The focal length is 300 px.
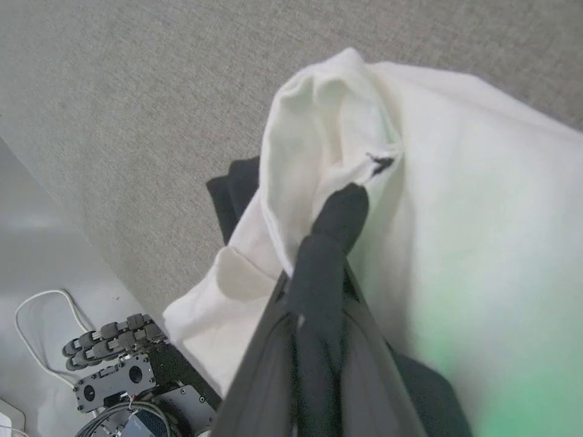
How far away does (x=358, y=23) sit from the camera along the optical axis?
123 mm

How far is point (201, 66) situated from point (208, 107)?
2.1 cm

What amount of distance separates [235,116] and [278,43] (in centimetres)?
3.8

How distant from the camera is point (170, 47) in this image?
0.162 metres

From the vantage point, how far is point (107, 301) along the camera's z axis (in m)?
0.627

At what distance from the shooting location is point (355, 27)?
0.123 metres

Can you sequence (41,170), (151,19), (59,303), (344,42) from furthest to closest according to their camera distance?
(59,303)
(41,170)
(151,19)
(344,42)

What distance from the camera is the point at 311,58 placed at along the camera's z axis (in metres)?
0.129

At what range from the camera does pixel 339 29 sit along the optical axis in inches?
4.95

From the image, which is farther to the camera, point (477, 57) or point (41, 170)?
point (41, 170)

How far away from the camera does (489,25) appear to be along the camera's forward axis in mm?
104

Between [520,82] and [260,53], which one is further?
[260,53]

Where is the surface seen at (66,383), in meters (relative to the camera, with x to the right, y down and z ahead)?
(-0.468, 0.345, 0.642)

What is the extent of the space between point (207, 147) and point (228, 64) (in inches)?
1.63

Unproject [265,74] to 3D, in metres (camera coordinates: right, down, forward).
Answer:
(-0.012, -0.066, 0.138)

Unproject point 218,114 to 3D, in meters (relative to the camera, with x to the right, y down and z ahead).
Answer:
(-0.036, -0.051, 0.150)

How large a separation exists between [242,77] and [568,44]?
131 mm

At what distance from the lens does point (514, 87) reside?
99 millimetres

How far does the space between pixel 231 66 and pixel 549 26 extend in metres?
0.131

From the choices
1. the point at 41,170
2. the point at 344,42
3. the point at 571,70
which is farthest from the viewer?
the point at 41,170

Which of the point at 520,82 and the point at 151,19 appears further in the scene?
the point at 151,19

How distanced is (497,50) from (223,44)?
12.1 cm

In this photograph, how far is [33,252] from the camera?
0.708 metres
